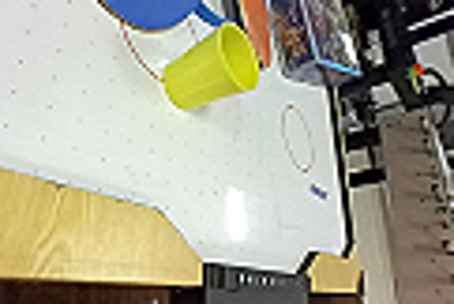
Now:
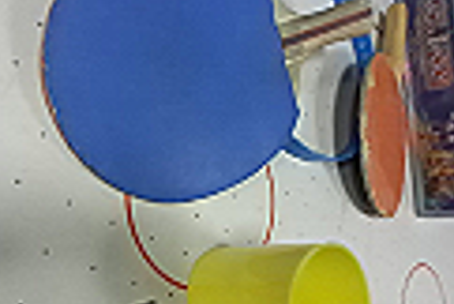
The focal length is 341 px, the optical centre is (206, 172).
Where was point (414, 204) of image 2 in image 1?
[281, 66]
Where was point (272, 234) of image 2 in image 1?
hidden
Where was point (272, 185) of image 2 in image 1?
[193, 34]
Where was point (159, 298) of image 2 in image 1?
[149, 82]
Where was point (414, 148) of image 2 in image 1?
[274, 31]
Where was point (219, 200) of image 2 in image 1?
[169, 37]
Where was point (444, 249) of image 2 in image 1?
[305, 101]
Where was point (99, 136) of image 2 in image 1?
out of view
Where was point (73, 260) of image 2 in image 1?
[103, 51]
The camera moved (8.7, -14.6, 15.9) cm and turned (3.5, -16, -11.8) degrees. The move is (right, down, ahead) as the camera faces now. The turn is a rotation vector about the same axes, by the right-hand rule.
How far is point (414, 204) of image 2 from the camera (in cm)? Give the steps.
Same point in image 1: (281, 66)
Lens distortion: small
Without the rotation = (281, 66) rotated by (-3.5, 16, 11.8) degrees = (409, 107)
Shift in y = 107 - 204 = -97 px
Pixels from centre = 107 - 172 = -65 px
Depth = (focal length * move down - pixels from centre * move ahead) / shift = (341 * (-14.6) - (-65) * 15.9) / (-97) = (-4978.6 - (-1033.5)) / (-97) = -3945.1 / (-97) = 40.7 cm
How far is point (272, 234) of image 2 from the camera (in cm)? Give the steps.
Same point in image 1: hidden, so can't triangulate
Depth: about 26.1 cm
